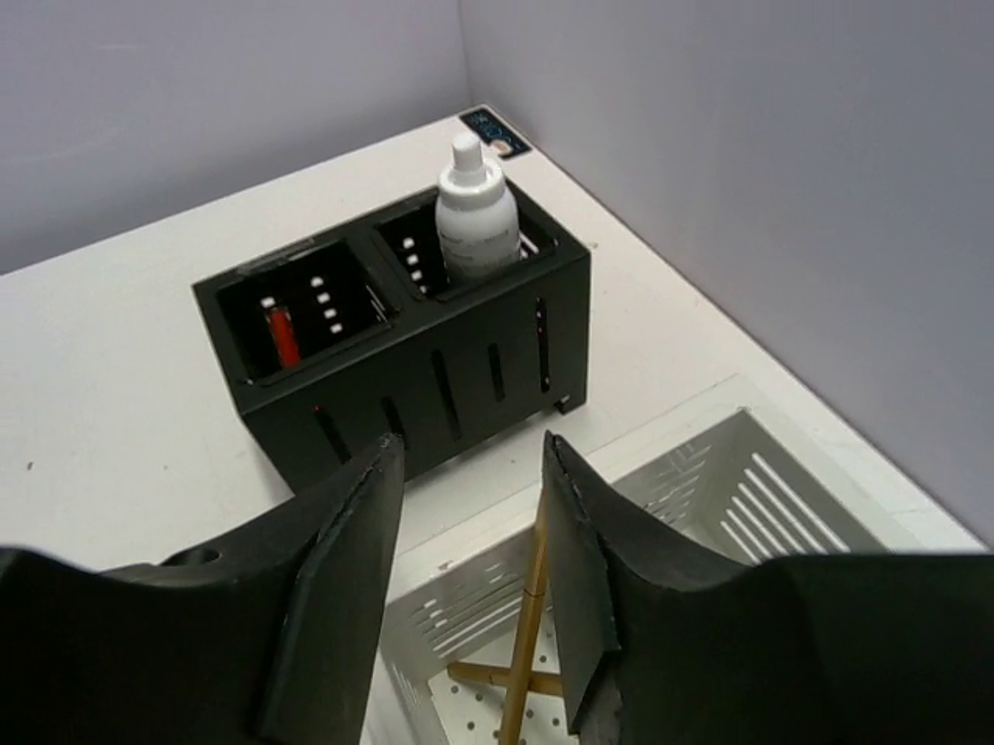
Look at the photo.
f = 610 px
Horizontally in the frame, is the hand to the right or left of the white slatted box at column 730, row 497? Left
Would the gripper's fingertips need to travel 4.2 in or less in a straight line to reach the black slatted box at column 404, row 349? No
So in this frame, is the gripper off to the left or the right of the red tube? Right
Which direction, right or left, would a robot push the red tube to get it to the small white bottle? Right
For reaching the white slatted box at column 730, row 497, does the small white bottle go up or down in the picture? Down
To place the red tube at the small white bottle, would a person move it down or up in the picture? Up
